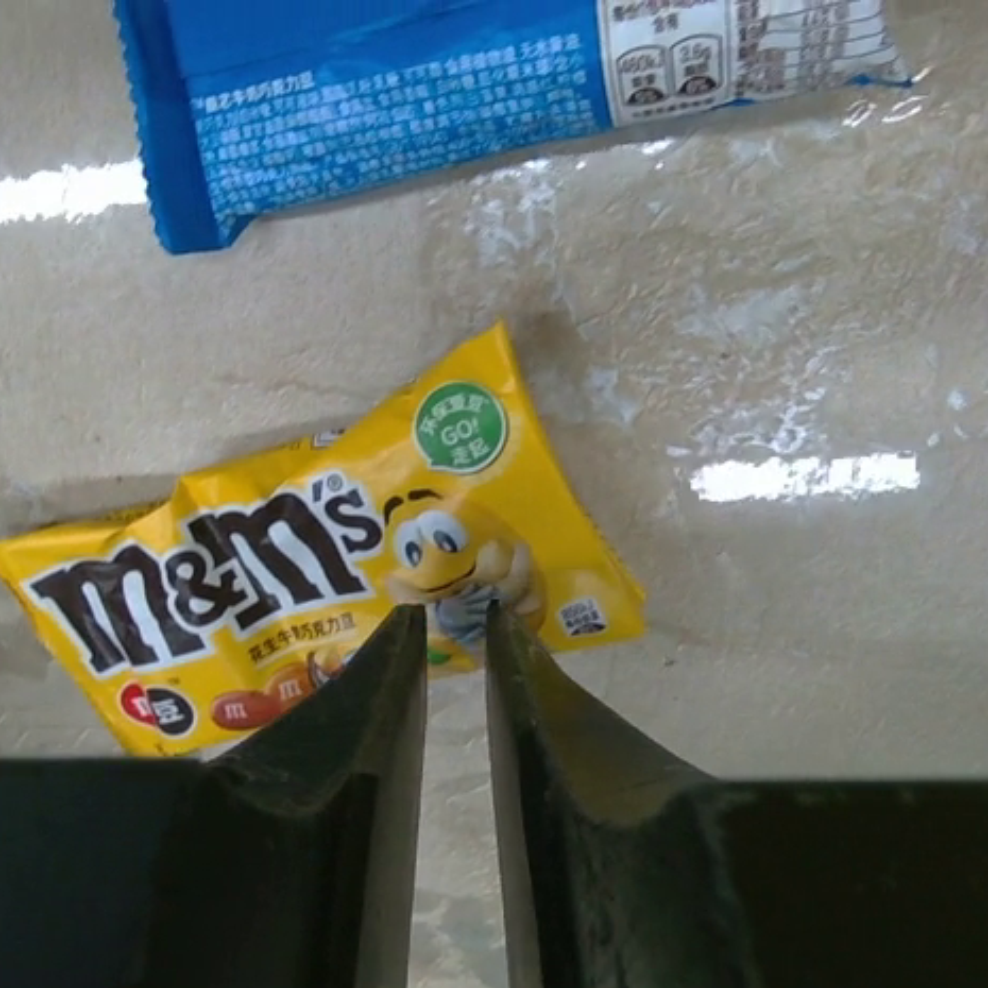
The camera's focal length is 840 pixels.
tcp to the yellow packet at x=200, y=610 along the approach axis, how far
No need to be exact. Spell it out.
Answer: One centimetre.
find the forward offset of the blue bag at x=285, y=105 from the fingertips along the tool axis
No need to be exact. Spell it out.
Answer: Five centimetres.
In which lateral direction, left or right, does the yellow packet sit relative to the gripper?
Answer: Left.
